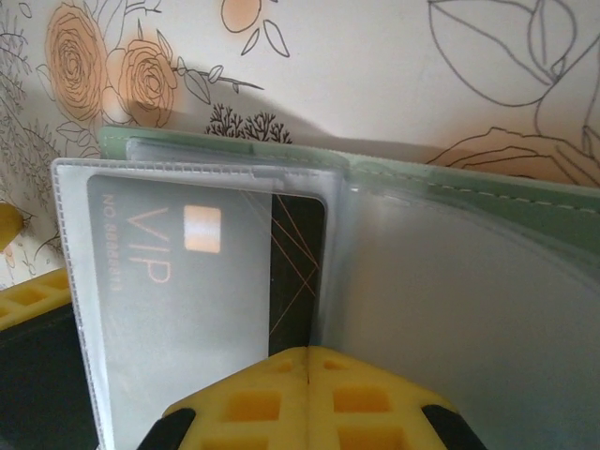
Q: How do the surface at (454, 40) and the black credit card @ (298, 267) compare, which is closer to the camera?
A: surface at (454, 40)
Q: How do the sage-green card holder @ (487, 201) and the surface at (371, 346) compare, which is closer to the camera?
A: sage-green card holder @ (487, 201)
Q: How do the surface at (535, 175) and the surface at (240, 276) compare, which is closer to the camera?
A: surface at (535, 175)
Q: What distance is the surface at (582, 88) from the camera at in centimeters? A rough figure will do.
A: 6
